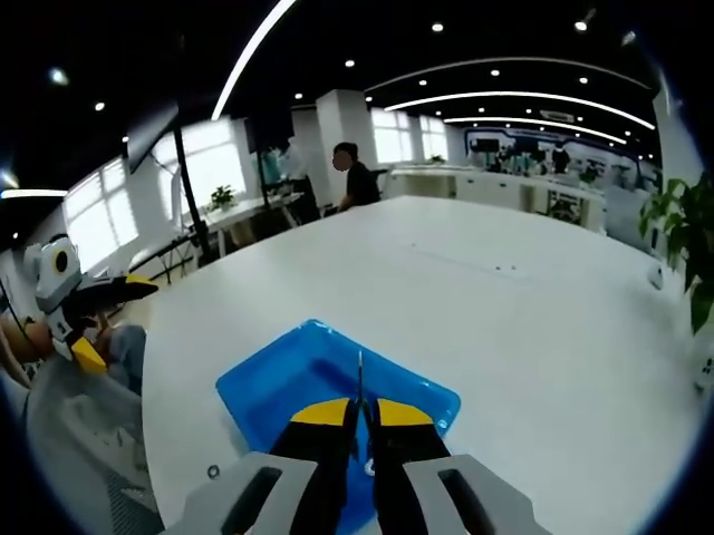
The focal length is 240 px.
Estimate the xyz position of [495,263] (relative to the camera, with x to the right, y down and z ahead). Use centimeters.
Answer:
(26.5, -4.3, 40.6)

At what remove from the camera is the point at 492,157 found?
159.39 inches

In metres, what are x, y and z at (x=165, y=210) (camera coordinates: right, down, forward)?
(-3.230, -1.260, 2.779)

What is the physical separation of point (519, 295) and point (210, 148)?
4.567 meters

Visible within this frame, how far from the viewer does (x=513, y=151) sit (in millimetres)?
3675

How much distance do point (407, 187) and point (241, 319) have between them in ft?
10.184

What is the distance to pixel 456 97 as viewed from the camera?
11.506 feet

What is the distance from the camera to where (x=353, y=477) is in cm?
13.7

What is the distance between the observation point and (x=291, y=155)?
6.274 ft

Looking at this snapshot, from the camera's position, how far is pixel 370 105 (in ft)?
14.076

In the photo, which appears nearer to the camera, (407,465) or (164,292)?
(407,465)

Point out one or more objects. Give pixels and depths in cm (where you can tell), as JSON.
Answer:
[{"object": "tweezers", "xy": [359, 391]}, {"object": "container", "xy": [293, 376], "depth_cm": 23.4}]

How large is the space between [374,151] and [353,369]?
4536mm

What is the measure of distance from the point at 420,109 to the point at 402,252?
6456 mm

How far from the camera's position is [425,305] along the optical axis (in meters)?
0.325

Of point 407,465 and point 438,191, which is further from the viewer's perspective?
point 438,191

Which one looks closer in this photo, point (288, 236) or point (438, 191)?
point (288, 236)

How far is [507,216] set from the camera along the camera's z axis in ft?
2.225
